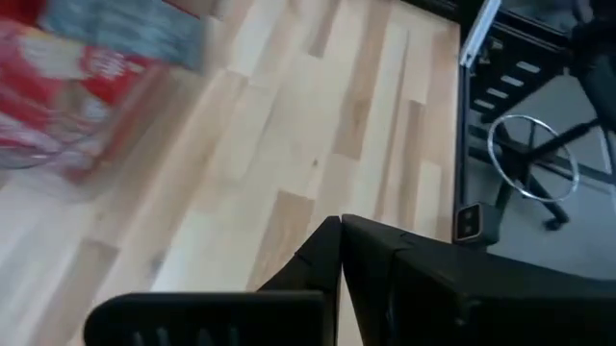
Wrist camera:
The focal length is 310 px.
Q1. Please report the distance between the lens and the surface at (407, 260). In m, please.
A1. 0.058 m

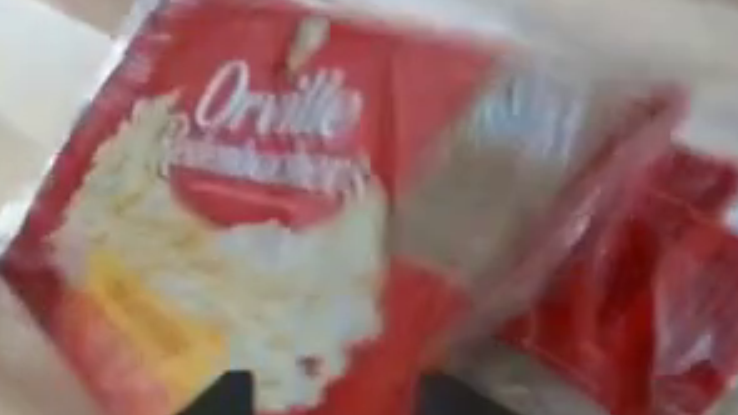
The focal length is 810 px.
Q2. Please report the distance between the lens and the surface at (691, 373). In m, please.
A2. 0.182 m

